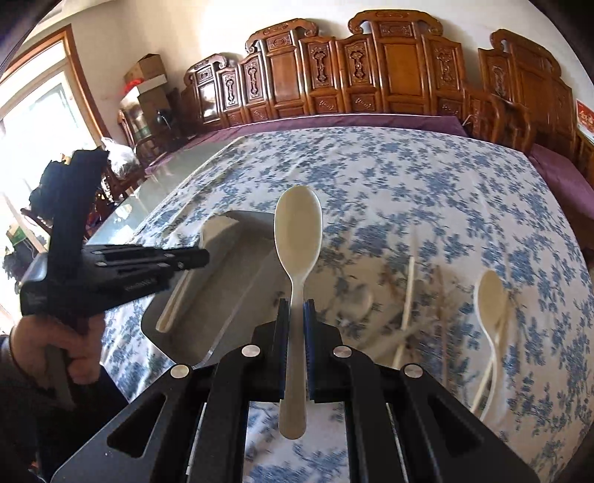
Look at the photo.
nearest to cam (the spot at x=257, y=65|the floral cloth at pixel x=408, y=178): The floral cloth at pixel x=408, y=178.
nearest to cam (the spot at x=348, y=156|the cream spoon at pixel x=297, y=237): The cream spoon at pixel x=297, y=237.
nearest to cam (the spot at x=143, y=172|the spot at x=267, y=365): The spot at x=267, y=365.
nearest to cam (the spot at x=270, y=119|the spot at x=408, y=192): The spot at x=408, y=192.
true distance the cream spoon at pixel x=297, y=237 to the spot at x=408, y=192: 11.1 in.
